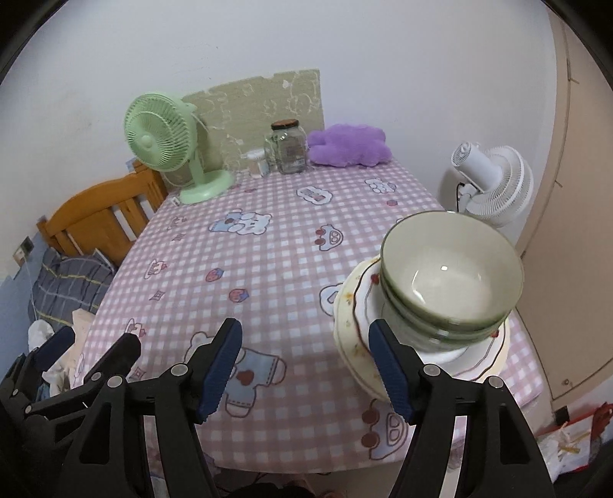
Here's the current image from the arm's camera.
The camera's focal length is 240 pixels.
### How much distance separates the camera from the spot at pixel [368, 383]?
about 7.2 in

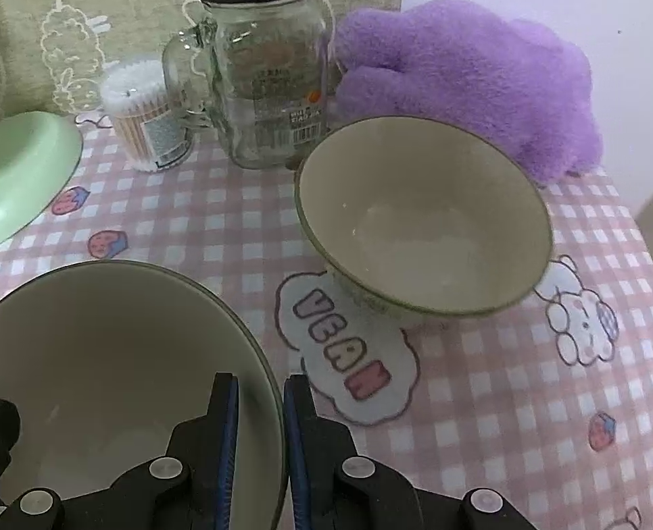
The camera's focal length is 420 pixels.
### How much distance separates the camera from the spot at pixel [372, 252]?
about 8.8 in

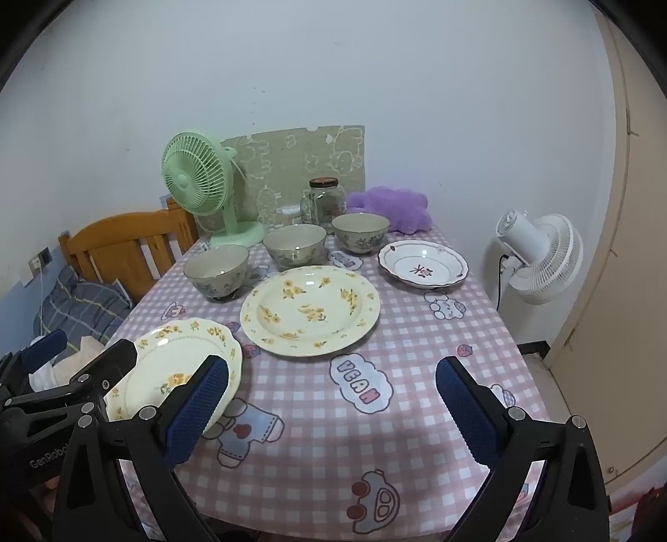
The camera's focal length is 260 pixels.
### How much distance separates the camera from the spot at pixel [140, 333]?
about 14.6 in

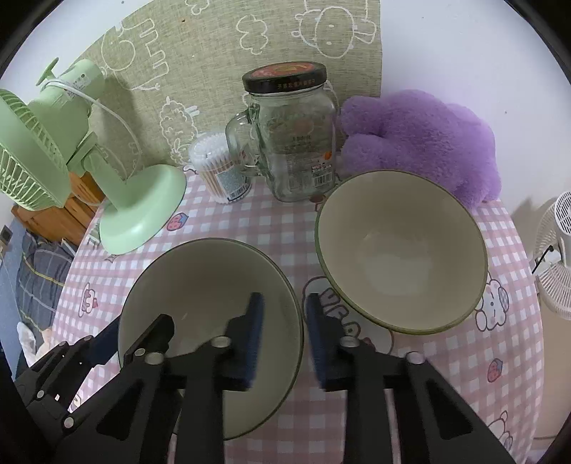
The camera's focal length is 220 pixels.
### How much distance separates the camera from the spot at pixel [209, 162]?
about 8.1 in

